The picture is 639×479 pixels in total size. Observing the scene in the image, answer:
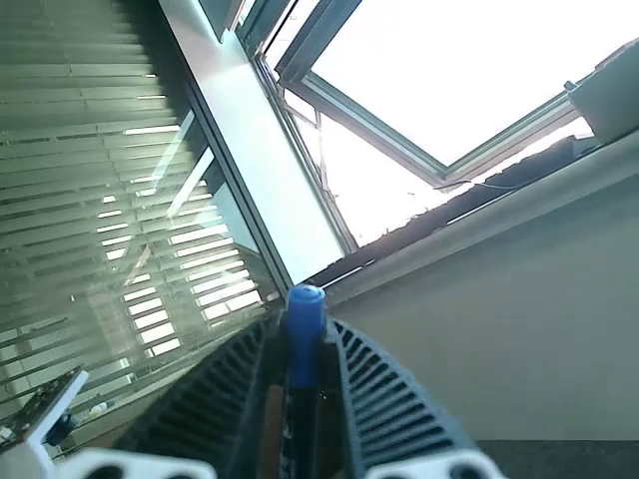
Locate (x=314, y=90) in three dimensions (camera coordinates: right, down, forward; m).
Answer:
(-0.040, -0.352, 1.058)

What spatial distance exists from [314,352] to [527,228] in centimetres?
38.4

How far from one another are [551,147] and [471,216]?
0.098 metres

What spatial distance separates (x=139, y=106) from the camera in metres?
0.861

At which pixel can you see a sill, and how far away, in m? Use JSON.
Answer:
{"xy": [499, 196], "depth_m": 0.429}

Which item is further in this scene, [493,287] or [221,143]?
[221,143]

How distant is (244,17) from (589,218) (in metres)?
0.901

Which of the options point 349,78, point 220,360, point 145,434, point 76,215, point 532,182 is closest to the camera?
point 145,434

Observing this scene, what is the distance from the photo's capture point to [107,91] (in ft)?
2.745

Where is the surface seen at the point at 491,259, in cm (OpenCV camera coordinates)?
(17.4, 2.2, 48.8)

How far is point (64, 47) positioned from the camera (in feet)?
2.701

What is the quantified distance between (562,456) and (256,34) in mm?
987

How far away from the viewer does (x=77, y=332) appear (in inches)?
26.10

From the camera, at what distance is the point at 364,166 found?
1.093m

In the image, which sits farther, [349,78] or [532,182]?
[349,78]

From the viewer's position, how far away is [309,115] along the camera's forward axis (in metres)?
1.068

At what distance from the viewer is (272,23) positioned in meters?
0.994

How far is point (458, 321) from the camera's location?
1.808 feet

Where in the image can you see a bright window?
(448, 69)

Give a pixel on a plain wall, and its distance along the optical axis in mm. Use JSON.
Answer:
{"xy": [519, 330], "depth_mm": 494}
